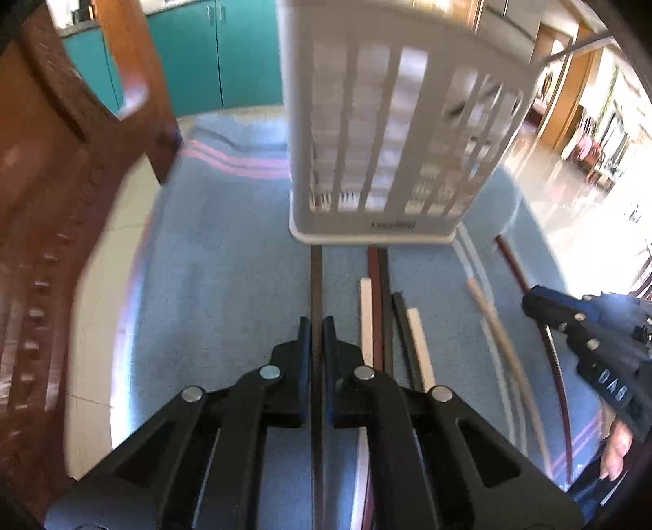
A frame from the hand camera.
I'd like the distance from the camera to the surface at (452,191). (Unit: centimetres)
Approximately 14.0cm.
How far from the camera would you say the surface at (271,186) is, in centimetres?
20.0cm from the camera.
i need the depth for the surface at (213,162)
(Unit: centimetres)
Around 19.1cm.
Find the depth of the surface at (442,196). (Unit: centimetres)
About 14.4cm from the camera.
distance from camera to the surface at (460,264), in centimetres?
Roughly 16.9cm from the viewpoint.
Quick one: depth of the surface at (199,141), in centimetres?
Looks like 19.2cm.
